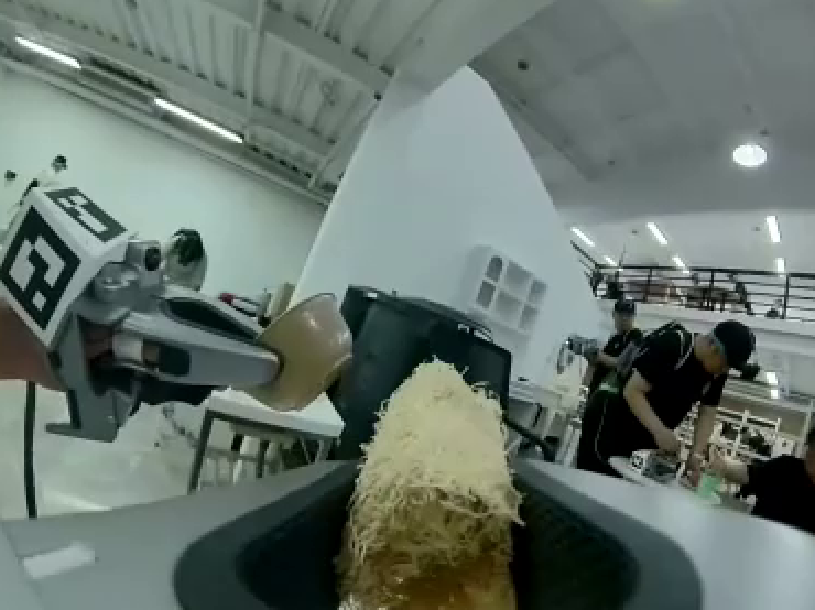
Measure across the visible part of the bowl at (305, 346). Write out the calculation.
Physical span ≈ 9.0 cm
Edges: (252, 395), (342, 317)
Apparent span = √((342 − 252)² + (395 − 317)²) = 119 px
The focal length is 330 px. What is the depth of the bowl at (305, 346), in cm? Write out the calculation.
Depth = focal length × physical span ÷ apparent span = 330 × 9.0 ÷ 119 = 25.0 cm
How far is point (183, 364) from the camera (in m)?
0.172
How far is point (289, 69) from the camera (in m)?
2.504
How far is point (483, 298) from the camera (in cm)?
323.3
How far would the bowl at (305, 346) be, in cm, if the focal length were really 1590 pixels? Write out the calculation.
Depth = focal length × physical span ÷ apparent span = 1590 × 9.0 ÷ 119 = 120.3 cm
